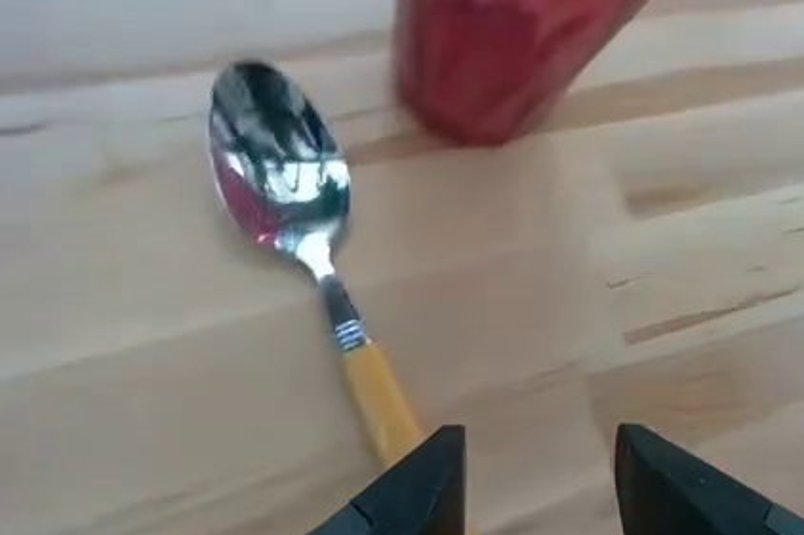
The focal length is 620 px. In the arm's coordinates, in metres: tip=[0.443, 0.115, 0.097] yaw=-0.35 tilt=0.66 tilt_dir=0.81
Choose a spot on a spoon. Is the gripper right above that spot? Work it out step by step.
Spoon: pixel (338, 305)
Where the gripper would land: (429, 478)
Gap right in the picture ≈ -0.033 m
Gap up in the picture ≈ 0.056 m
Picture right, in the arm's axes = (cos(yaw), sin(yaw)) = (cos(-0.35), sin(-0.35)) = (0.939, -0.343)
Picture up, in the arm's axes = (-sin(yaw), cos(yaw)) = (0.343, 0.939)
Move = gap right * picture right + gap up * picture up = -0.033 * (0.939, -0.343) + 0.056 * (0.343, 0.939) = (-0.012, 0.064) m
Goal = tip + move = (0.443, 0.115) + (-0.012, 0.064) = (0.431, 0.179) m
Length of the move = sqrt((-0.012)^2 + 0.064^2) = 0.065 m
Lined up (within 0.02 m)? 0.065 >= 0.02, so no
